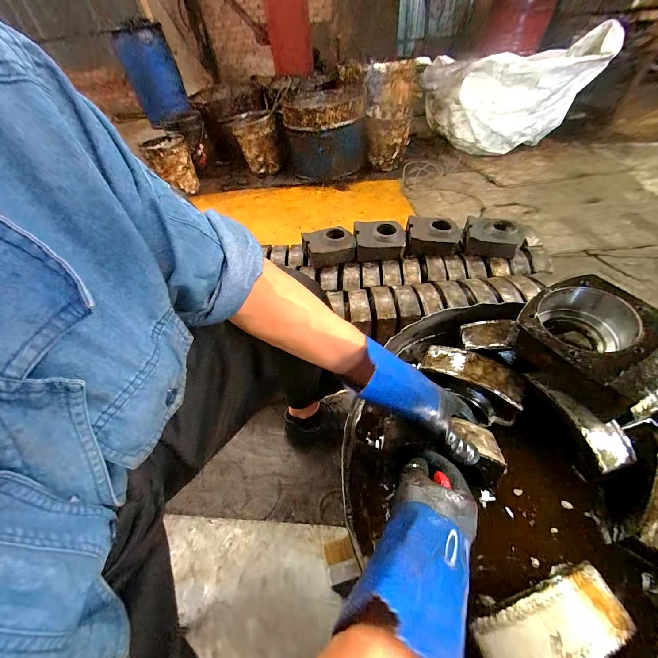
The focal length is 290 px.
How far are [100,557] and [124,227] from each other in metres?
0.234

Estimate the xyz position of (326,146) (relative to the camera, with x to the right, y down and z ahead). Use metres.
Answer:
(-0.020, -1.240, 1.993)

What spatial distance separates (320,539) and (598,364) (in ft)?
2.080

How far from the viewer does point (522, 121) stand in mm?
2120

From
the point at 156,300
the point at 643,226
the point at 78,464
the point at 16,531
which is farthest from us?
the point at 643,226

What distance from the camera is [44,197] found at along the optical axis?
7.20 inches

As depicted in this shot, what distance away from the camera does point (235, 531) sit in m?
0.688

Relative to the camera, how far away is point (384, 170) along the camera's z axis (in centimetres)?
231.0

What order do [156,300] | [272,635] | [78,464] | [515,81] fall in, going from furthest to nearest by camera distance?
[515,81] > [272,635] > [156,300] > [78,464]

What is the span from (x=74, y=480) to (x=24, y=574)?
0.050 meters

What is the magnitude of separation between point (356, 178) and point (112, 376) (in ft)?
7.539

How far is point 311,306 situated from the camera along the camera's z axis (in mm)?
365

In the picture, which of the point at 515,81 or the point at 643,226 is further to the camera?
the point at 515,81

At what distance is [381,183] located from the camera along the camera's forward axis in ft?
6.892

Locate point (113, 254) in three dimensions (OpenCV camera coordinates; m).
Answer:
(-0.162, -0.056, 0.220)

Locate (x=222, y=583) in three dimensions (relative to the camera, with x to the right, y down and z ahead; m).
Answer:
(-0.230, 0.549, 0.631)

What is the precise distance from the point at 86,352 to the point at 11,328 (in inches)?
1.98

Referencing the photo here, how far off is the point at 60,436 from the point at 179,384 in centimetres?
10.9

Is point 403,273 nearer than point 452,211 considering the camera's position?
Yes

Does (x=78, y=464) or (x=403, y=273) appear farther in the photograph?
(x=403, y=273)

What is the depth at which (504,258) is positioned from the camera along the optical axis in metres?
1.065

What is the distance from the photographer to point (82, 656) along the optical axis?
237 mm

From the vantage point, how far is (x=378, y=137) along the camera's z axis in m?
2.140
